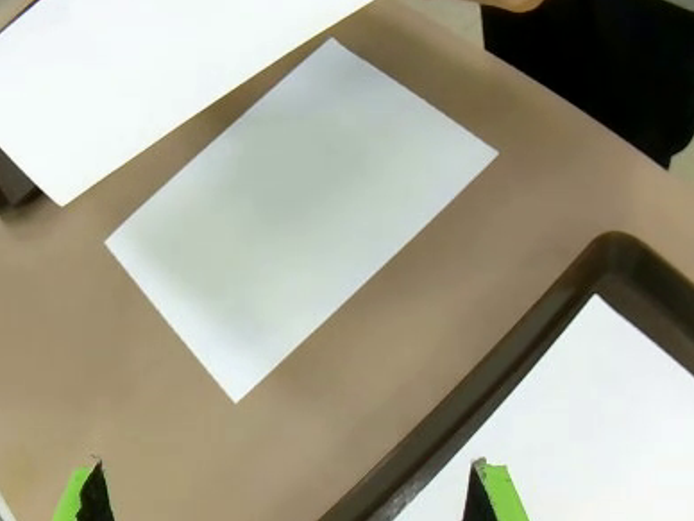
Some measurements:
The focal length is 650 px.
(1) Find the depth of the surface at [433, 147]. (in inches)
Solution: 21.4 inches.
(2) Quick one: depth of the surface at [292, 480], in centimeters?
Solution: 44.9 centimeters.
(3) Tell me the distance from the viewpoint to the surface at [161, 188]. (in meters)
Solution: 0.580 meters.
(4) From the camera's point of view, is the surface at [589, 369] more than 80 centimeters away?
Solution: No.
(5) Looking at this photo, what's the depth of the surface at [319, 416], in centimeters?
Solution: 46.6 centimeters.
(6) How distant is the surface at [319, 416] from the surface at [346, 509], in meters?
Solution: 0.073 meters.
